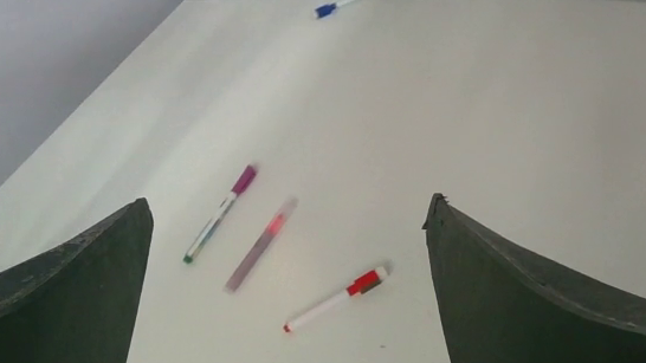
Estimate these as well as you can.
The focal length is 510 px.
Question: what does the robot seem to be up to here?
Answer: probably picking up pens or markers

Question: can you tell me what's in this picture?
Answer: a few pens and markers are spread out on a pale tabletop, with two dark gripper fingers reaching in from the bottom corners.

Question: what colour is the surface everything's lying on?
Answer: it's white, or a slightly greyish off-white.

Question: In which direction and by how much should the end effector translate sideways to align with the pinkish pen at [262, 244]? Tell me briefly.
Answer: Estimate: 34 mm left.

